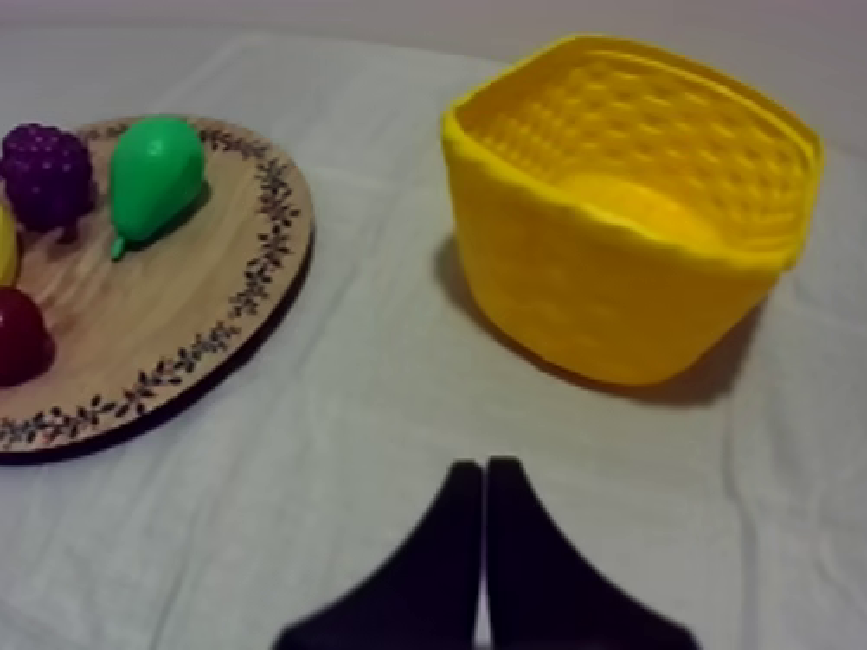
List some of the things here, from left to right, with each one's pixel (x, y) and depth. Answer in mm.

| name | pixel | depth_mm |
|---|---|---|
| green toy pear | [158, 163] | 350 |
| yellow basket | [620, 206] | 461 |

